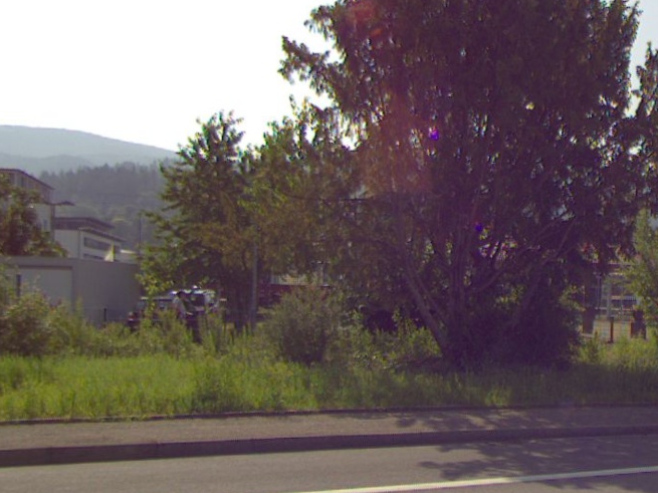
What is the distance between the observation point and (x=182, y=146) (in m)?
35.8

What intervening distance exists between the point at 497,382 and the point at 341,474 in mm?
5704

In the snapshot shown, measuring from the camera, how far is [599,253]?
17796mm

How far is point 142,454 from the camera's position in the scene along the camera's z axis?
1074 centimetres

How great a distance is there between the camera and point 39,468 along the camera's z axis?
970cm

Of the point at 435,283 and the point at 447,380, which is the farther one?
the point at 435,283

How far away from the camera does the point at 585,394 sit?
46.4ft

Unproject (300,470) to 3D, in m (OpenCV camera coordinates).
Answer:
(-0.25, 2.00, 9.30)

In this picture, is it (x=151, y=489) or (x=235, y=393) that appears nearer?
(x=151, y=489)

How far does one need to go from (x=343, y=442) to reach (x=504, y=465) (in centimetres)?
243

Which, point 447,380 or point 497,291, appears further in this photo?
point 497,291

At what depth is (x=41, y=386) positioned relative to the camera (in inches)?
524

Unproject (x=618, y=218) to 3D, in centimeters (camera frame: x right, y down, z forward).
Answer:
(530, -52, 1767)

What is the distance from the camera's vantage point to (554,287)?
57.8 ft

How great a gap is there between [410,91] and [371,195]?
2.34m

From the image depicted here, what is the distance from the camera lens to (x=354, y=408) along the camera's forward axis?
1286cm

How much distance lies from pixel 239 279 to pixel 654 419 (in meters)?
24.6

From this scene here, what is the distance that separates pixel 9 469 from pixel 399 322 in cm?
1265

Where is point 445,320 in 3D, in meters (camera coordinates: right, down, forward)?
(1.95, 1.19, 16.49)

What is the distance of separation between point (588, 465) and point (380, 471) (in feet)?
6.77

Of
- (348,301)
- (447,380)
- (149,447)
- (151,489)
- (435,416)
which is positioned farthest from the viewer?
(348,301)

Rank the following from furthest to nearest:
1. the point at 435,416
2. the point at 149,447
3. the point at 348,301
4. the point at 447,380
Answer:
the point at 348,301 → the point at 447,380 → the point at 435,416 → the point at 149,447

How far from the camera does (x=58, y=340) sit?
1640 centimetres
